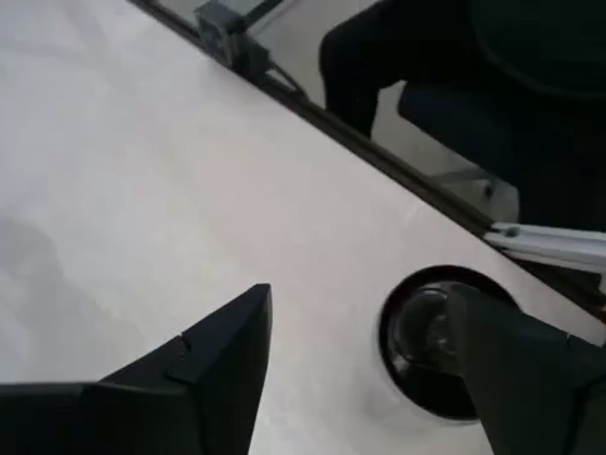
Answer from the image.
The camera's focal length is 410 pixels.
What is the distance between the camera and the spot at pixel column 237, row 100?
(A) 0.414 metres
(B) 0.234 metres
A

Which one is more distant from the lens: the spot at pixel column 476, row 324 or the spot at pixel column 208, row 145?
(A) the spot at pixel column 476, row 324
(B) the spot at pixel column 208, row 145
B

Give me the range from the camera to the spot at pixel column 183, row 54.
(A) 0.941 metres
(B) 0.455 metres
B

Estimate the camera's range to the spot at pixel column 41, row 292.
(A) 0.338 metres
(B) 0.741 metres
A

